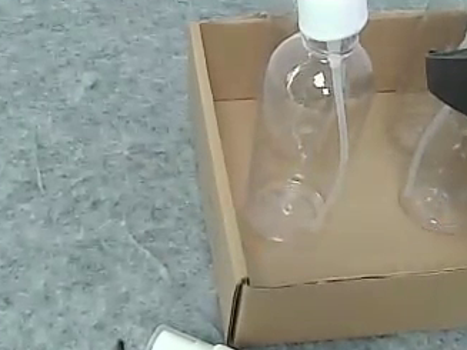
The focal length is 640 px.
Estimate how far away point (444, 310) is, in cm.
26.2
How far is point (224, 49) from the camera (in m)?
0.328
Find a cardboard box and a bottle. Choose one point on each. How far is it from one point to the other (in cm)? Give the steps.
Cardboard box: at (362, 287), depth ≈ 23.6 cm
Bottle: at (317, 87), depth ≈ 23.3 cm
Gap in the image plane ≈ 7.4 cm
Depth gap = 23.6 - 23.3 = 0.3 cm
Straight-line distance = √(gap in the image plane² + depth gap²) = √(7.4² + 0.3²) = 7.4 cm
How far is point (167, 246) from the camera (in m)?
0.300
